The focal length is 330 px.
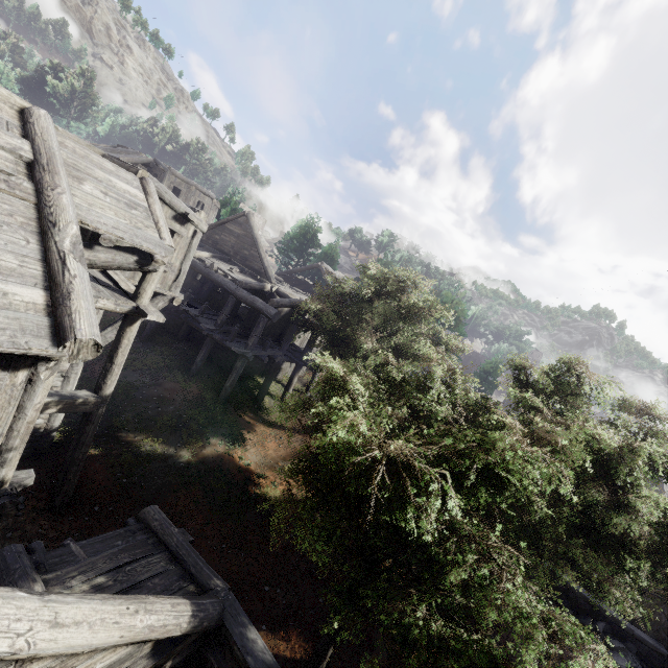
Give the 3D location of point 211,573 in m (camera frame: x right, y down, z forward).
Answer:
(-2.16, 4.22, 5.88)

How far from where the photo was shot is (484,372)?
36.7m

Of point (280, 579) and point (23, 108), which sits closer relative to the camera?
point (23, 108)

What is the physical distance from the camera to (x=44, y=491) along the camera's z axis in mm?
9578

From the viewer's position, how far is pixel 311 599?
928 cm

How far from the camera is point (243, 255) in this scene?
20.2m

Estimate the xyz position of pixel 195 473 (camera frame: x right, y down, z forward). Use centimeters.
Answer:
(-497, 501, 1201)

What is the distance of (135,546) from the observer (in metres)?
6.00

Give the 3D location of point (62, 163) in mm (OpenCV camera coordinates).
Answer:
(-5422, -3403, 6660)

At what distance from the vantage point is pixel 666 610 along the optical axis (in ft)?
46.1

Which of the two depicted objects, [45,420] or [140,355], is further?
[140,355]

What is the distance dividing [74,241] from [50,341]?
6.94ft

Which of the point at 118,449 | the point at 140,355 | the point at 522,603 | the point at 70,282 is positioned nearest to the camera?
the point at 522,603

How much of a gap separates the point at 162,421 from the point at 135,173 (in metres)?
8.90

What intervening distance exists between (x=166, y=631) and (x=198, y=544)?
6.45 meters

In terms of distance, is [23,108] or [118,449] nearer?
[23,108]

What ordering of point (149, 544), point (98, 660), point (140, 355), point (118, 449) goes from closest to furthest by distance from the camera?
point (98, 660) < point (149, 544) < point (118, 449) < point (140, 355)

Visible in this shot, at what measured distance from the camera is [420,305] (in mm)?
13984

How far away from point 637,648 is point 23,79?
8448 centimetres

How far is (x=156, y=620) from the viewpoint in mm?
4035

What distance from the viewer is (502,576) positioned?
4.76 metres

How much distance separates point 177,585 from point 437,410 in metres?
5.73

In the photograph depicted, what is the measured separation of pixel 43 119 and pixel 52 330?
5.26m
